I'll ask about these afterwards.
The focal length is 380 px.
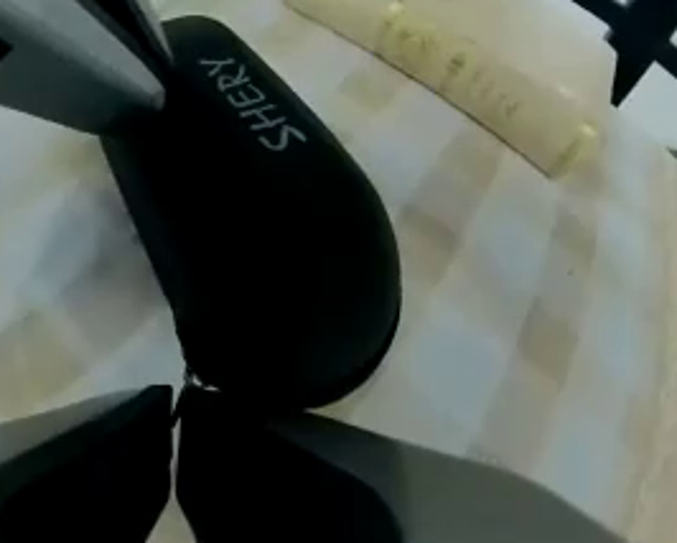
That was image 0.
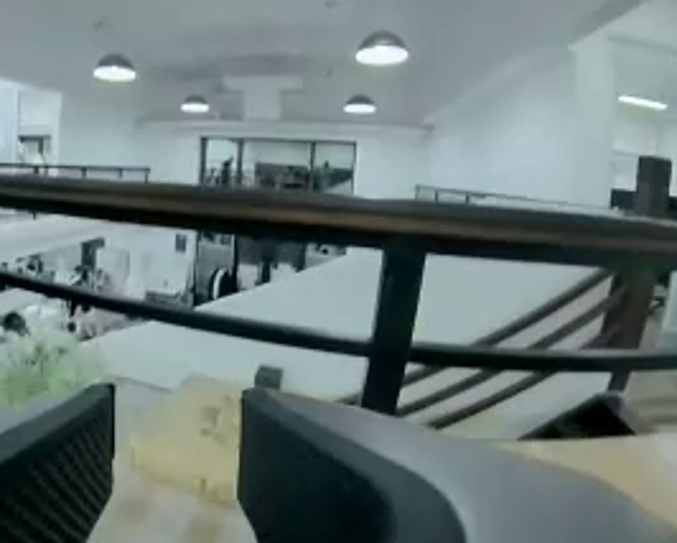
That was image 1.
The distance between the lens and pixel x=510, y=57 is 322.7 cm.
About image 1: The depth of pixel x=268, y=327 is 64.3 cm.
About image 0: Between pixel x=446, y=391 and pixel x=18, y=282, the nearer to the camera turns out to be pixel x=18, y=282.
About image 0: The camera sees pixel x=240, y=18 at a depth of 21.7 cm.
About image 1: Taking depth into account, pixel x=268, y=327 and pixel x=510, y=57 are 363.0 cm apart.
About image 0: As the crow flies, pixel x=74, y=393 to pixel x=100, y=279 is 4.0 cm.
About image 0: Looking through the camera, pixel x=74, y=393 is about 9.7 cm away.
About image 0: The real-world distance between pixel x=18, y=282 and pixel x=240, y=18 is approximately 21.4 cm.
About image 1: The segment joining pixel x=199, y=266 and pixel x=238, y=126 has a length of 233.4 cm.
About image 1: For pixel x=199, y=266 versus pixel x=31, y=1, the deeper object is pixel x=199, y=266.
